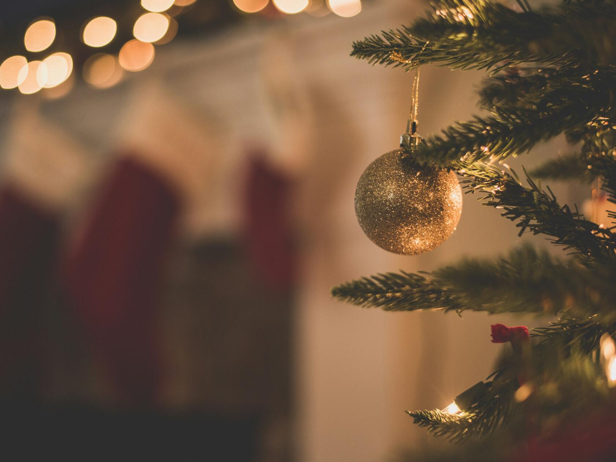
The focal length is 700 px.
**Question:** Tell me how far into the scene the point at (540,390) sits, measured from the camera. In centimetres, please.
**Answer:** 30.6

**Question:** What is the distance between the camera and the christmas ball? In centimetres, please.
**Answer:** 38.8

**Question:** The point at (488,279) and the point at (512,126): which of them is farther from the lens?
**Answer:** point at (512,126)

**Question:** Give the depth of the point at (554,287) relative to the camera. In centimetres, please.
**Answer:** 29.6

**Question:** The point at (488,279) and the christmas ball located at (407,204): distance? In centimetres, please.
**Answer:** 9.9

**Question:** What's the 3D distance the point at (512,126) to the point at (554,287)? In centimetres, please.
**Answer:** 10.0

